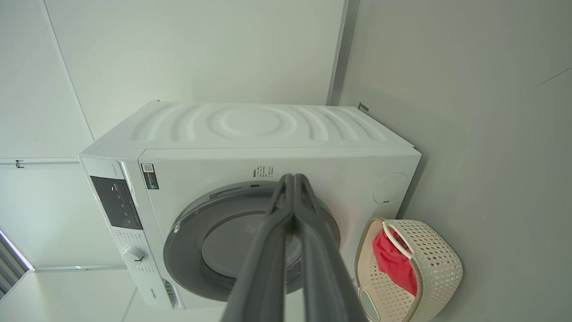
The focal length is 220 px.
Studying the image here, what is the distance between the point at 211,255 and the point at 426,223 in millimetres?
593

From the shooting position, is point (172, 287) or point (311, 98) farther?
point (311, 98)

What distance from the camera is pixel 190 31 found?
31.06 inches

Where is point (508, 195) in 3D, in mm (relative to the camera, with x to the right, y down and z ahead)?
(419, 37, 385)

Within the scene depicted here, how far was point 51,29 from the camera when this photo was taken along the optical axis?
71.3 centimetres

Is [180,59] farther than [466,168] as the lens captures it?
Yes

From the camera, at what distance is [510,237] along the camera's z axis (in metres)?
0.38

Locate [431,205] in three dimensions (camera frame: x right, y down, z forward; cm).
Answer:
(39.1, 8.0, 56.3)

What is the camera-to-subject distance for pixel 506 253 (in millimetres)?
381

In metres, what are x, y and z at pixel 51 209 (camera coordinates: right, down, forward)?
(-1.222, 0.183, 1.089)

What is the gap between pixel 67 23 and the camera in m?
0.71

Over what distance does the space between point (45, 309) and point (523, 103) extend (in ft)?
6.88

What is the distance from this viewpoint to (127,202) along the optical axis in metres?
0.47

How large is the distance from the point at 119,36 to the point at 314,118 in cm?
76.5

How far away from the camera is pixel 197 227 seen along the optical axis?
0.50 m

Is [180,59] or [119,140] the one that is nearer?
[119,140]

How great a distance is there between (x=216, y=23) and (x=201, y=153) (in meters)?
0.60

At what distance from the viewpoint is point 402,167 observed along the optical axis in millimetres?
519

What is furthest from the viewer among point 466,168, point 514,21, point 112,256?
point 112,256

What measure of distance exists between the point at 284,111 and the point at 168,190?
449 mm

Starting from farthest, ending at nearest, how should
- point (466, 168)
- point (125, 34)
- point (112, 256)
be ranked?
1. point (112, 256)
2. point (125, 34)
3. point (466, 168)

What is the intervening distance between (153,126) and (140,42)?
18.67 inches

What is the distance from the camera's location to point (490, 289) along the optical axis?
401 mm
